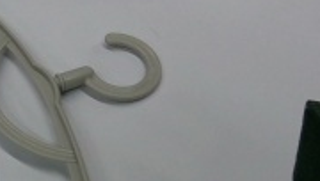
As for the spot at (16, 89) and the spot at (225, 50), the farther away is the spot at (225, 50).
Taking depth into account, the spot at (118, 141) and the spot at (126, 46) are 3.3 inches apart.
As the crow flies, the spot at (123, 142) to the spot at (20, 43) is 4.3 inches.
Depth-wise, of the spot at (118, 141) and the spot at (126, 46), the nearer is the spot at (118, 141).
In camera coordinates, the spot at (285, 114) has a depth of 11.4 inches.
The direct distance between the spot at (16, 89) and the spot at (225, 50) works out to 6.5 inches.
